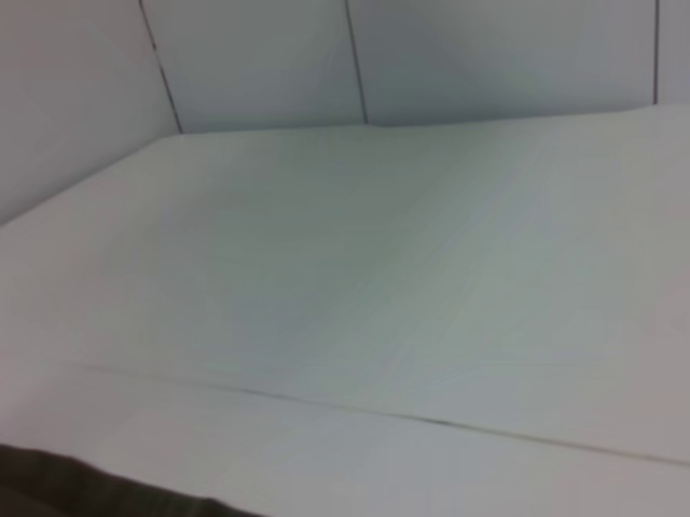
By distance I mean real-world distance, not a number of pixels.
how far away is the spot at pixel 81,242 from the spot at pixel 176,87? About 0.427 m apart.
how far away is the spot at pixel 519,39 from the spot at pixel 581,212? About 0.318 m apart.
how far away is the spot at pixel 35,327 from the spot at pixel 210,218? About 0.234 m apart.
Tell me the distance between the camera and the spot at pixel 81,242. It's 0.780 m away.
